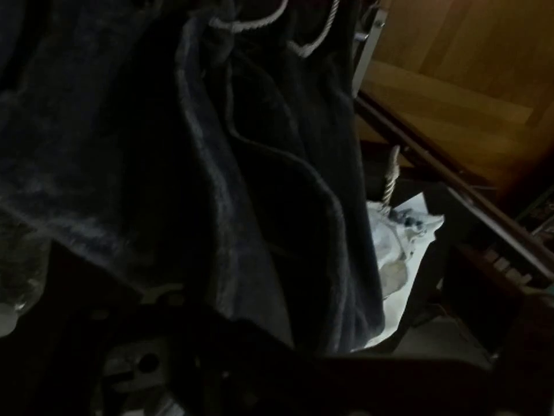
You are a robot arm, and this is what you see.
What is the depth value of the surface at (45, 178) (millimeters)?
About 217 millimeters.
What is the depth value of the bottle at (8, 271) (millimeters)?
About 354 millimeters.
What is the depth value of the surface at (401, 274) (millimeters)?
About 685 millimeters.
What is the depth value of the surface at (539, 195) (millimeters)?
About 1479 millimeters.
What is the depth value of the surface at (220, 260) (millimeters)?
About 226 millimeters.
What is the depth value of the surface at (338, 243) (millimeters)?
About 328 millimeters.
